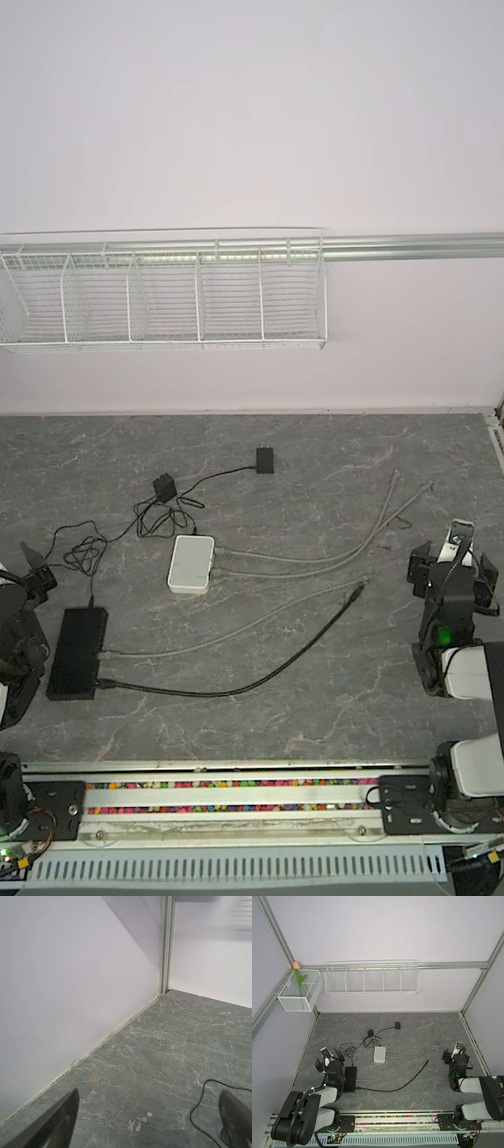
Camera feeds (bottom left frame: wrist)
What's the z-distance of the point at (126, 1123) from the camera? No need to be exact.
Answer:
20 cm.
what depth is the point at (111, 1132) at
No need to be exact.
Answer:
20 cm.
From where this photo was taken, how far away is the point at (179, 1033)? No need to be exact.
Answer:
33 cm.
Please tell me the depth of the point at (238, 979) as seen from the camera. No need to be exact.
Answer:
39 cm.
